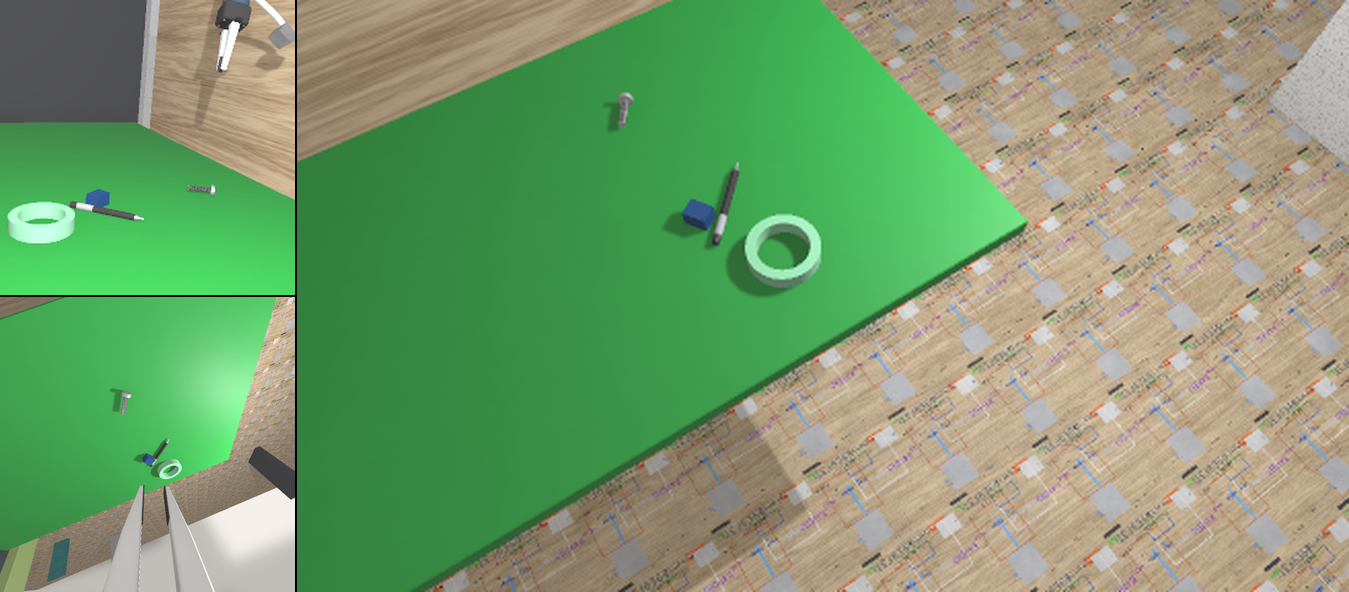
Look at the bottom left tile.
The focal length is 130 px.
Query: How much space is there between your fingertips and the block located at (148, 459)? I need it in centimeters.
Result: 33.9cm
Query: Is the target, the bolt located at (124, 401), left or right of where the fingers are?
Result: left
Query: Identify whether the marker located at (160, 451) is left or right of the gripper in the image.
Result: right
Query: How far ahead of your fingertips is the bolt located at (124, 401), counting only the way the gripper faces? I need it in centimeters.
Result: 23.8cm
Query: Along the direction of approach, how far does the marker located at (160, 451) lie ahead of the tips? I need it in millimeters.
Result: 318mm
